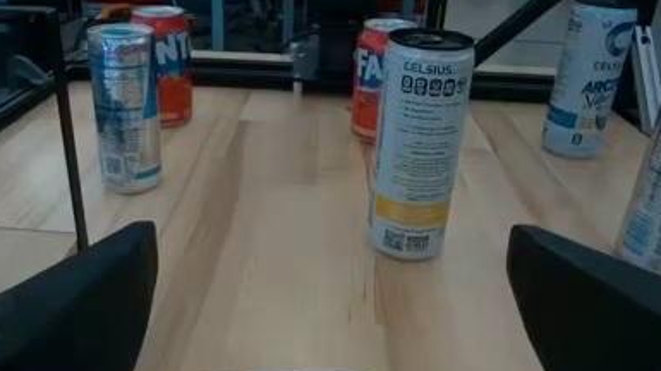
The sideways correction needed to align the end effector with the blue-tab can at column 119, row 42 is 0.152 meters left.
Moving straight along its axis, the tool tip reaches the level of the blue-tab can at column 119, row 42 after 0.345 meters.
